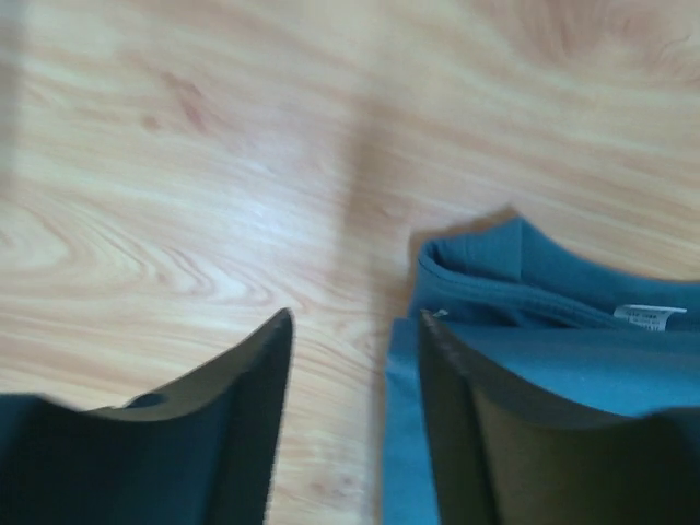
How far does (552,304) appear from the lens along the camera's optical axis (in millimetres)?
197

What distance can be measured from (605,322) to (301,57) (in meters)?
0.18

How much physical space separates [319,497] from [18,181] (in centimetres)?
23.4

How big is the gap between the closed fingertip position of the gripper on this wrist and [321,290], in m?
0.07

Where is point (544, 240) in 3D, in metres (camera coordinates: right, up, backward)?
(0.087, 0.012, -0.199)

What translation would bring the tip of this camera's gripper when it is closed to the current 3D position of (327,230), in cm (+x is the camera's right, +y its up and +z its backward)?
(-1.3, 3.7, -5.4)

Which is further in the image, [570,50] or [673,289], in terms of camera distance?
[673,289]

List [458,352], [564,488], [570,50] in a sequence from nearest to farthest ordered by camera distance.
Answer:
[564,488], [458,352], [570,50]

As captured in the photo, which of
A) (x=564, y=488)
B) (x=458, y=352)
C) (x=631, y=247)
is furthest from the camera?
(x=631, y=247)

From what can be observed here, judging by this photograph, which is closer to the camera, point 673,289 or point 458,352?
point 458,352

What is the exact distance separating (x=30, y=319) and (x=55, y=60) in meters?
0.13

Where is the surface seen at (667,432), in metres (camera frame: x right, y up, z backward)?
(0.025, -0.014, -0.034)

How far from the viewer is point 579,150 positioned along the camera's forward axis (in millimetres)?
188

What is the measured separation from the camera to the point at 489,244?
19.8 cm

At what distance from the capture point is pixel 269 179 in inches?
7.72

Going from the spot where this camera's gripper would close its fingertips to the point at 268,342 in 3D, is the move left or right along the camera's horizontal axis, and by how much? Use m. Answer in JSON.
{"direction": "left", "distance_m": 0.022}

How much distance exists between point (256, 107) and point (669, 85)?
6.96 inches

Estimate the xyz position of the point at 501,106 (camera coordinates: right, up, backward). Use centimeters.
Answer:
(6.2, 6.9, -18.3)

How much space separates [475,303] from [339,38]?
0.13 metres

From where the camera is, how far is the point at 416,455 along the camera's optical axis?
207 millimetres

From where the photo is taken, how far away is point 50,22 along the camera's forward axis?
17.7 cm

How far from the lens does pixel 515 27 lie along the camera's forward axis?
173 mm

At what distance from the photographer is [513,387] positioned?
0.08 m

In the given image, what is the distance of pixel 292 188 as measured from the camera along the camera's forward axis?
0.647ft

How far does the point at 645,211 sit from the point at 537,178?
0.178 ft

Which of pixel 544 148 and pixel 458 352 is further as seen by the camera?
pixel 544 148

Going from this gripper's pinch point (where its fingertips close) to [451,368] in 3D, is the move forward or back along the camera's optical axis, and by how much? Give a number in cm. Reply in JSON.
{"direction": "back", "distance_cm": 5.4}
